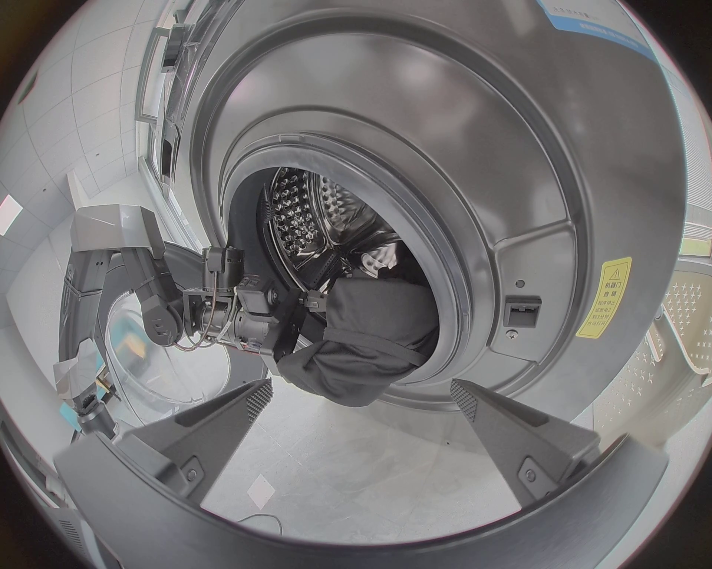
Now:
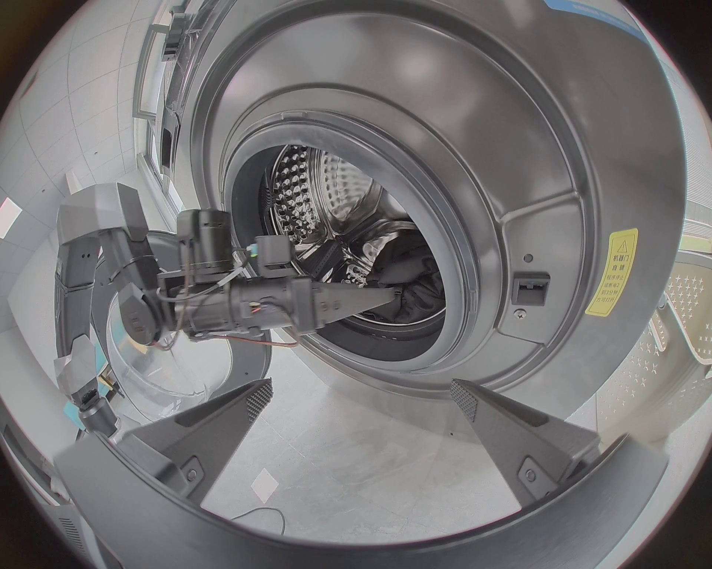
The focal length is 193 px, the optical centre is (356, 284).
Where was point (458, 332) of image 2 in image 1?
[451, 350]
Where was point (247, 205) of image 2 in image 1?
[247, 219]
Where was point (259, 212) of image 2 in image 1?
[257, 224]
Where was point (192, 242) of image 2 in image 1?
moved
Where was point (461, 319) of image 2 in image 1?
[455, 337]
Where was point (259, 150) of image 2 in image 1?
[257, 169]
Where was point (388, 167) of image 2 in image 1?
[383, 193]
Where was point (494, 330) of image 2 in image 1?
[486, 348]
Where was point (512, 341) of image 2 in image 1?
[505, 359]
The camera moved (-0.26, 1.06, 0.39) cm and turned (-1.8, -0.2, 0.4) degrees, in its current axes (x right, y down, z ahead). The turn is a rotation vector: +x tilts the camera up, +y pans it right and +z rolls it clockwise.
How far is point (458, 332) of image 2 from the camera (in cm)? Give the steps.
Match in image 1: (451, 350)
Lens distortion: too large to triangulate
Depth by eye ~ 14.5 cm
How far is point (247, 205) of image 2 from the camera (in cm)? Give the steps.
Match in image 1: (247, 219)
Lens distortion: too large to triangulate
Depth by eye ~ 22.3 cm
